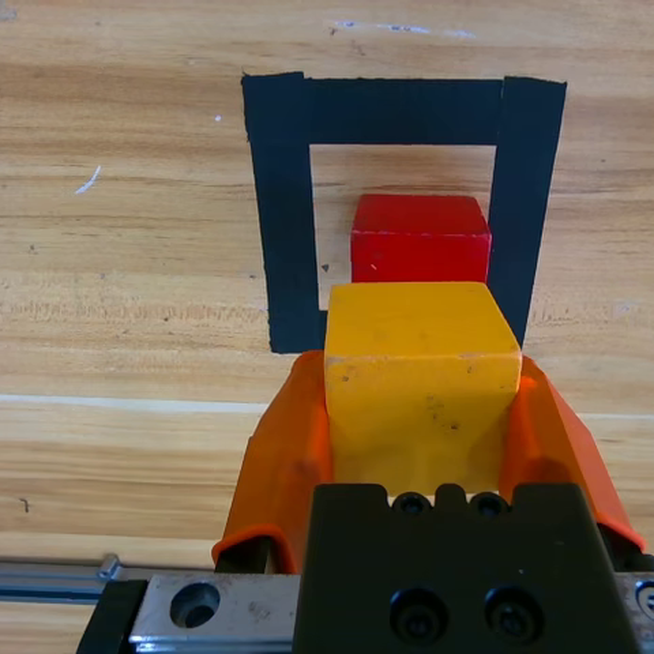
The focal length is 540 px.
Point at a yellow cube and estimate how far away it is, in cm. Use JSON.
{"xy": [418, 339], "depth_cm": 11.7}
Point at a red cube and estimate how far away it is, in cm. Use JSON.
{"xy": [421, 239], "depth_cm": 15.2}
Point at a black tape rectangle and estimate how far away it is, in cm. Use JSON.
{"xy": [282, 203], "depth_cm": 18.8}
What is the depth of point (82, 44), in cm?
16.5
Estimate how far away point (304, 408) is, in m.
0.115
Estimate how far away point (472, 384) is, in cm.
11.6
